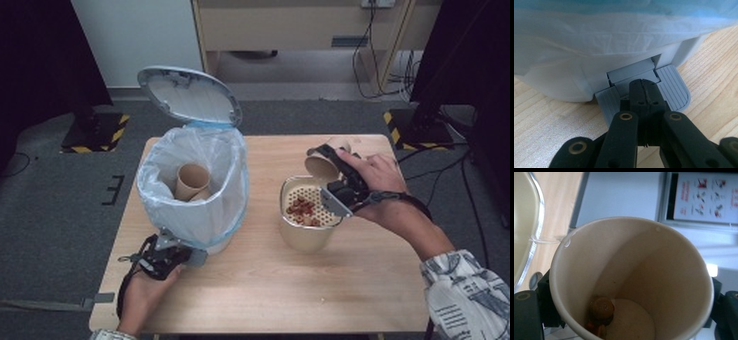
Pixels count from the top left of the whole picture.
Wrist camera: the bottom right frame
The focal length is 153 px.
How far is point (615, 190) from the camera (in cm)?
159.6
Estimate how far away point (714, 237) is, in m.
1.346
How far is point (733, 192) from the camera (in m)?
1.346
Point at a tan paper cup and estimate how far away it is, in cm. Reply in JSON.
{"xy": [632, 279], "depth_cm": 13.6}
